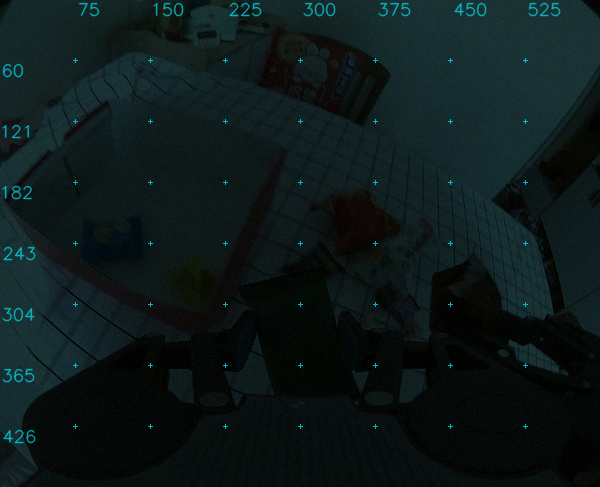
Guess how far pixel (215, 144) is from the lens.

about 0.323 m

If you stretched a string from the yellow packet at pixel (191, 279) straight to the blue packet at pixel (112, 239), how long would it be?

about 0.106 m

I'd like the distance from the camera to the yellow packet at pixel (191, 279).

about 0.274 m

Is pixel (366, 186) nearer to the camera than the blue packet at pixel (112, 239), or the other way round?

the blue packet at pixel (112, 239)

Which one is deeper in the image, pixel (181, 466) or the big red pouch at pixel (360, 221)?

the big red pouch at pixel (360, 221)

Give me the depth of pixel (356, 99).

about 1.022 m

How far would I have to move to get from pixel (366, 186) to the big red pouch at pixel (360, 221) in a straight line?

about 0.147 m

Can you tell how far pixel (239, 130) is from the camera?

about 0.302 m

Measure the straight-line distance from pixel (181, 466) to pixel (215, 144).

about 0.343 m

